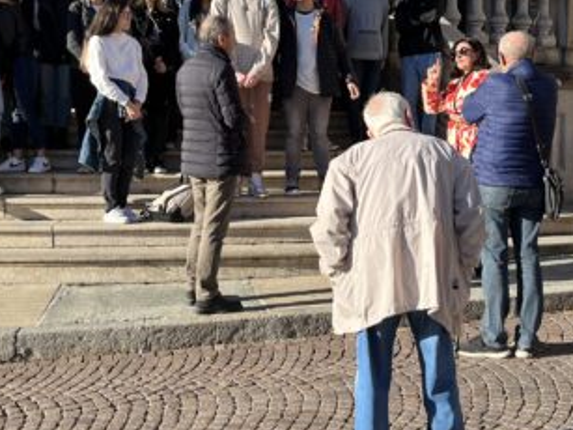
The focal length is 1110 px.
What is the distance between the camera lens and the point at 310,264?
8854mm

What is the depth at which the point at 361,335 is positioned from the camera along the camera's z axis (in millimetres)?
4528

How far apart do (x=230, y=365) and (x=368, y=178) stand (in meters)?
2.51

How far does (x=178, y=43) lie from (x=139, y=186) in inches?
50.4

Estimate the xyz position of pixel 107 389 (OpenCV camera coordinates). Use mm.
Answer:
(-975, 949, 6106)

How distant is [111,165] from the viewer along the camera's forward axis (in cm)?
859

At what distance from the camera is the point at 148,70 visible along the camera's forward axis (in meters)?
9.19

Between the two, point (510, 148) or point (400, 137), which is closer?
point (400, 137)

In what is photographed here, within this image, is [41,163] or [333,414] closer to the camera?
[333,414]

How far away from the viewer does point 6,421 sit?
18.1ft

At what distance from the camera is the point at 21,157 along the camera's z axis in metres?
9.80

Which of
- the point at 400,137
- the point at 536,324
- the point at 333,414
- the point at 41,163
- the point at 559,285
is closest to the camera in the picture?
the point at 400,137

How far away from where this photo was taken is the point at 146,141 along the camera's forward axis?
954 cm

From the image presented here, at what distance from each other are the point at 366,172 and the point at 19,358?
3.26m

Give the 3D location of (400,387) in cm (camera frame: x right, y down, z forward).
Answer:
(60, 91, 591)

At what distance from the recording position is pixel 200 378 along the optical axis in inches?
248

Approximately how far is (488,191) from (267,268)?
2761 mm

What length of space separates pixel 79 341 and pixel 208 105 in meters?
1.66

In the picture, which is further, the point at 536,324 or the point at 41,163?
the point at 41,163

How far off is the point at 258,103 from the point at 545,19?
5.38 meters

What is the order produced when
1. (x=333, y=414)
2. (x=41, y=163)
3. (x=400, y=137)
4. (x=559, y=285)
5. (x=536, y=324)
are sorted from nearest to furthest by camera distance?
(x=400, y=137), (x=333, y=414), (x=536, y=324), (x=559, y=285), (x=41, y=163)

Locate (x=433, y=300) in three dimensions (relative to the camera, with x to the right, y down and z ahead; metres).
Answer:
(0.58, 0.33, 4.38)

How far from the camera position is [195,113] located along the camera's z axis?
6.99 meters
